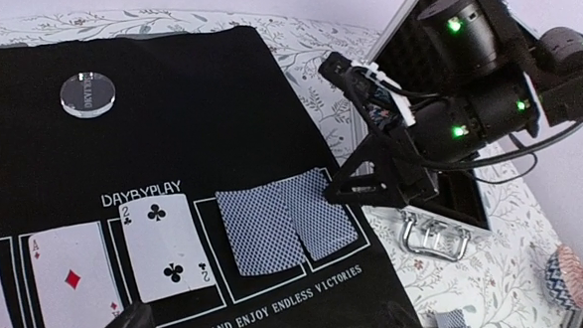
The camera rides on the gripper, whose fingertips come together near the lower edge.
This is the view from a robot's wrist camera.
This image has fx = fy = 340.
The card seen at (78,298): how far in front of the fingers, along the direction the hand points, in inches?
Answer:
Looks like 3.0 in.
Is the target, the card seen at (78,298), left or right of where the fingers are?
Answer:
Left.
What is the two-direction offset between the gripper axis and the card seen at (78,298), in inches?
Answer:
You'd move 5.2 in to the left and 3.8 in down.
